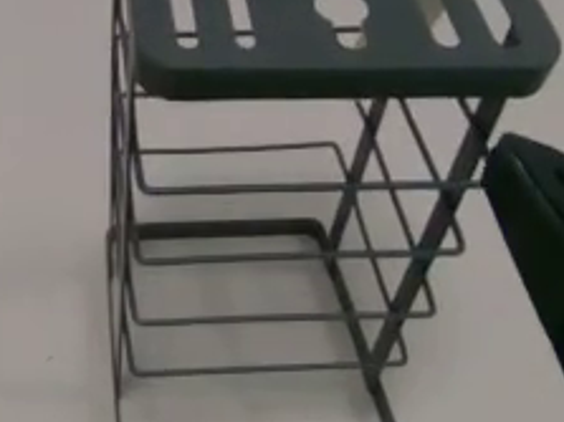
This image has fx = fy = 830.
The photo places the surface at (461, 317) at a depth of 0.42 m.
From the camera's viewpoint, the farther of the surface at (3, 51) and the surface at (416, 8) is the surface at (3, 51).
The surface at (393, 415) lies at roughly 0.37 m from the camera.
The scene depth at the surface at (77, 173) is 0.46 m.
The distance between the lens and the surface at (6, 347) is 0.37 m.
